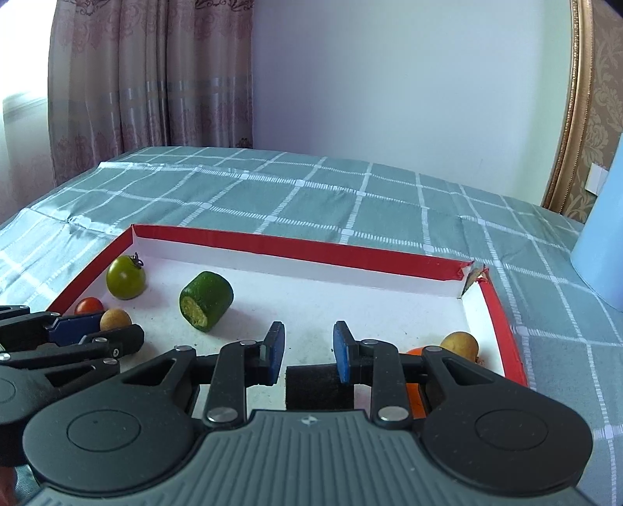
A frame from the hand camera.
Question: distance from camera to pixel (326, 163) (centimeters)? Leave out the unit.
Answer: 51

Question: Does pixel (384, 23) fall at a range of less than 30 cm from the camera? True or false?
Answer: false

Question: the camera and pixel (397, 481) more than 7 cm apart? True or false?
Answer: false

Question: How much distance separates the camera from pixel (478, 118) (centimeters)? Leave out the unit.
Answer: 76

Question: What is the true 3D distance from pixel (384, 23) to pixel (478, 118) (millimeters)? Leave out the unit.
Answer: 464

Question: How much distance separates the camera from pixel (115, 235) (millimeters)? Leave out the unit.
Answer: 286

